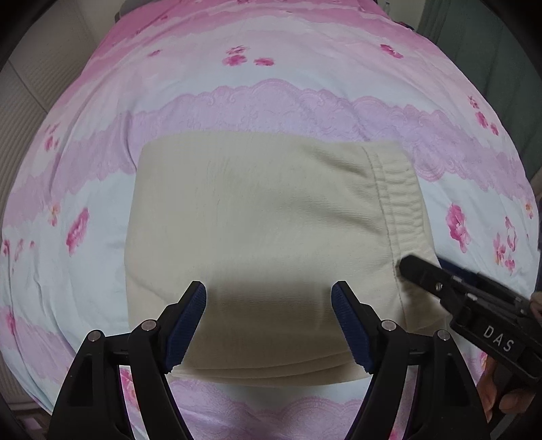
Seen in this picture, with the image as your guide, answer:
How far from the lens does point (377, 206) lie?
0.470 feet

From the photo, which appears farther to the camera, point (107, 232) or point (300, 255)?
point (107, 232)

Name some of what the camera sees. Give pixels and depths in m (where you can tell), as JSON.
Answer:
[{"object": "green curtain", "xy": [474, 51]}, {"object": "pink flowered bedcover", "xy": [271, 85], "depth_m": 0.237}, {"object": "ribbed waistband", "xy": [403, 203], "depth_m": 0.142}]

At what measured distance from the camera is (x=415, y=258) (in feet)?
0.39

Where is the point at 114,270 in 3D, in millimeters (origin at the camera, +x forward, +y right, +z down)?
(197, -184, 48)

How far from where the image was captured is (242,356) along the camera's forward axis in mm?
126

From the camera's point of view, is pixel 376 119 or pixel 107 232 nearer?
pixel 107 232

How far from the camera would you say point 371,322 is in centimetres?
7.4

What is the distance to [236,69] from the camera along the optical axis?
9.81 inches

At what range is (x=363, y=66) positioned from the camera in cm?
26.2

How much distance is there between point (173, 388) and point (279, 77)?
0.43 metres

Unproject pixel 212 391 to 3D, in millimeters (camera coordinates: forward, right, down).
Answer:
(170, -61, 174)

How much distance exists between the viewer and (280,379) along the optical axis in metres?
0.13

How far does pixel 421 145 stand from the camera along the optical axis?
23.0 centimetres

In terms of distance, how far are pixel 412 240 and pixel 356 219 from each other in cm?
5.4

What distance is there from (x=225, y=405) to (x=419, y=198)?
281 mm

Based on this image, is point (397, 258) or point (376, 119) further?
point (376, 119)

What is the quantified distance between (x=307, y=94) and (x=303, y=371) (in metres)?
0.31
